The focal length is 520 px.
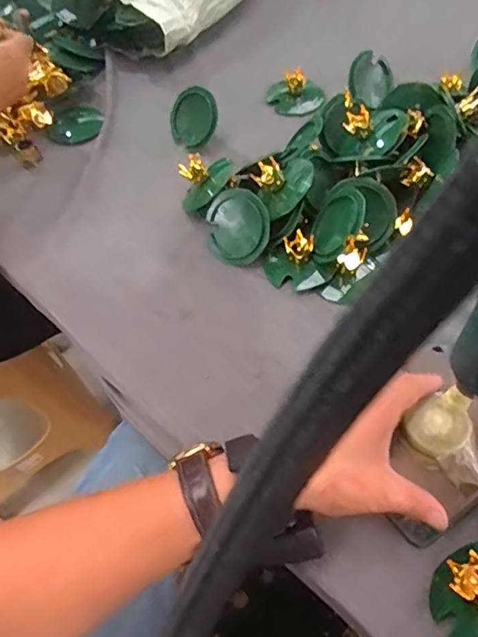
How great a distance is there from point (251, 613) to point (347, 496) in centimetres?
65.7

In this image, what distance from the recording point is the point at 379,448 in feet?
1.158

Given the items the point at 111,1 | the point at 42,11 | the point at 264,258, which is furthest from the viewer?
the point at 42,11

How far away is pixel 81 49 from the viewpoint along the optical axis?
0.801 metres

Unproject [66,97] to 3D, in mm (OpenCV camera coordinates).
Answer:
(-241, -309, 725)

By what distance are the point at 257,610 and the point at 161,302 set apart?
2.030 ft

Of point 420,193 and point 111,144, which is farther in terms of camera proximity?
point 111,144

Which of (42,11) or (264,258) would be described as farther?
(42,11)

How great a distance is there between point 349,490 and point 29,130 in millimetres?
630

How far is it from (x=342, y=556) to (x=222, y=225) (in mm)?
337

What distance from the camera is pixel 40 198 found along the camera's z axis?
2.058ft

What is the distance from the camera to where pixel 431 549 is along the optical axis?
398mm

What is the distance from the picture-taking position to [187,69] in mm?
768

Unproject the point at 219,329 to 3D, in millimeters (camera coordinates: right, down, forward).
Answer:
(-20, 11, 519)

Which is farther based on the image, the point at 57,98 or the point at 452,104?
the point at 57,98

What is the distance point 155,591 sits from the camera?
49.3 cm

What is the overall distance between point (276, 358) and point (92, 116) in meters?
0.469

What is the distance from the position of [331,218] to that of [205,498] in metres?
0.322

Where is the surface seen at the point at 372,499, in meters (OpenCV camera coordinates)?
(0.087, 0.119, 0.343)

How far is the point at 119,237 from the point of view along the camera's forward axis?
0.583 m

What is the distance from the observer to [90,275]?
1.817 feet

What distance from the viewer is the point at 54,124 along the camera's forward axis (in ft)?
2.340

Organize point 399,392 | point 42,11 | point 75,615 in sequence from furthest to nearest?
point 42,11
point 399,392
point 75,615
